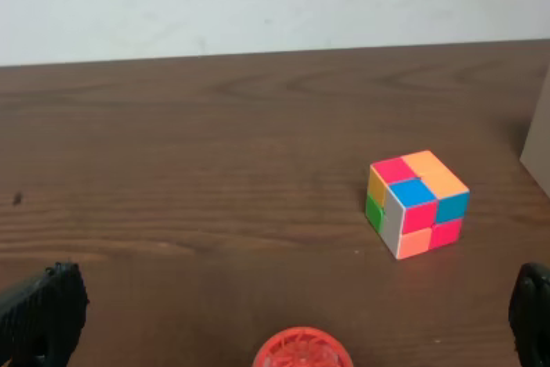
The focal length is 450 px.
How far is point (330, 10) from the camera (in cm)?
58.8
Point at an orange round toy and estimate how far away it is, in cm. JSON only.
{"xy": [304, 353], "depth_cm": 22.9}
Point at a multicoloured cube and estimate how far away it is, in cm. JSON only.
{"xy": [417, 195], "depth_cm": 29.1}
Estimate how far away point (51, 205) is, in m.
0.365
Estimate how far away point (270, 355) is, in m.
0.232
